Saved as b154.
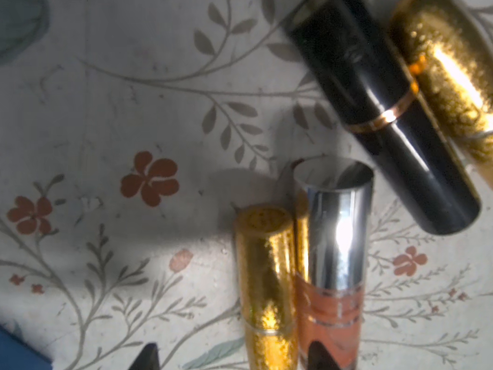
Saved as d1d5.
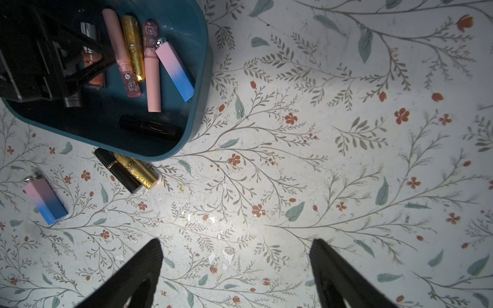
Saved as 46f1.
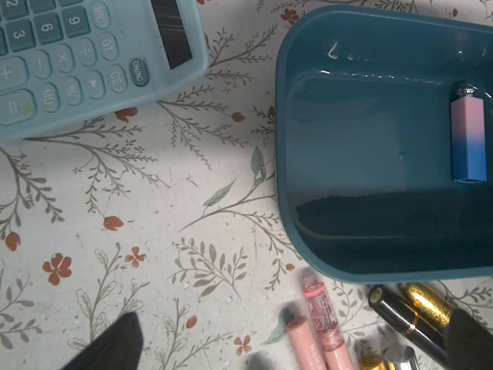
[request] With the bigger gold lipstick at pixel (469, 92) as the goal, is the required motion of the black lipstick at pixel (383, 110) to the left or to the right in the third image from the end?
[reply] right
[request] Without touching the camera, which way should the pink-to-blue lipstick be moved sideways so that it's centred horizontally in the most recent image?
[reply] left
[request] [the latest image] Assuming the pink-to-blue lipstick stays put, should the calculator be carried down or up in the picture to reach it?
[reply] down
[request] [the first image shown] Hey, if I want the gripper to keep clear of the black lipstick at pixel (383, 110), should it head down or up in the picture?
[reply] down
